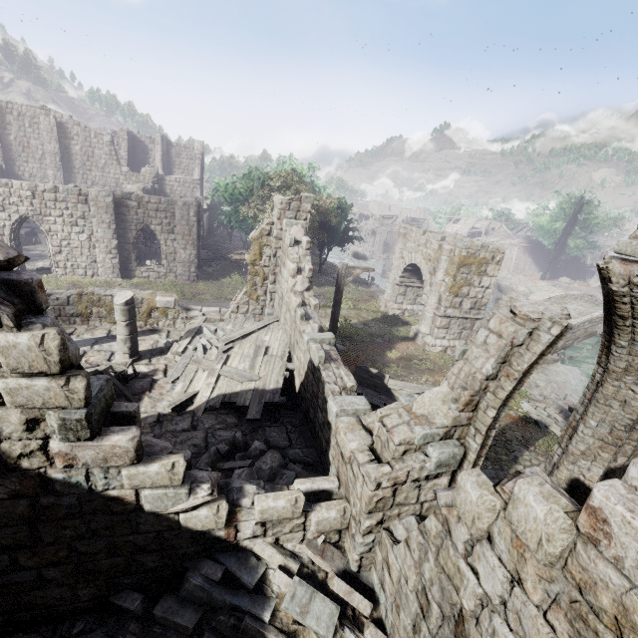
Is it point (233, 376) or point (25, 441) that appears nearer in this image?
point (25, 441)

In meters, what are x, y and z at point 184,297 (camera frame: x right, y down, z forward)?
(-8.82, -1.41, 20.98)

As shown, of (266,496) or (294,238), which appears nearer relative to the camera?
(266,496)

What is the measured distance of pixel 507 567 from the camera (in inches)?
102

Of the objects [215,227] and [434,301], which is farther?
[215,227]

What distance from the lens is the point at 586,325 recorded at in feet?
73.7

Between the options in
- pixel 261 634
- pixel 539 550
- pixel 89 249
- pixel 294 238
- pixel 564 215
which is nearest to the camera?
pixel 539 550

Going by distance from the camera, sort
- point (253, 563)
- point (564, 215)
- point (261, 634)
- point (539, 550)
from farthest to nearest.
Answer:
point (564, 215), point (253, 563), point (261, 634), point (539, 550)

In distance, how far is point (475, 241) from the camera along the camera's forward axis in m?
17.7

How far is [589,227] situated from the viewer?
4494 centimetres

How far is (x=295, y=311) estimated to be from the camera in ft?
32.9

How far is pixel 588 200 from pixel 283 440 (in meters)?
56.4

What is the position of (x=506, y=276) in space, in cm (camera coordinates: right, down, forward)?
(2585, -583, 4388)

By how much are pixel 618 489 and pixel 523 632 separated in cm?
150

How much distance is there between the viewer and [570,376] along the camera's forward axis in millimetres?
19688

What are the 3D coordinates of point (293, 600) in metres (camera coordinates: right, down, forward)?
(-0.33, 3.70, 4.19)

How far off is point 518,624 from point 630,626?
939 mm

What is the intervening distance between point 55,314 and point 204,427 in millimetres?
8185

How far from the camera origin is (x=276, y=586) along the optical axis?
4.41 metres

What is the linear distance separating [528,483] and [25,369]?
4311 mm

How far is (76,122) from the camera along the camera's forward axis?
33719 millimetres

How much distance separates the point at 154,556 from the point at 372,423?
3.63 metres

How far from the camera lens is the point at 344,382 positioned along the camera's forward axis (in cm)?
740
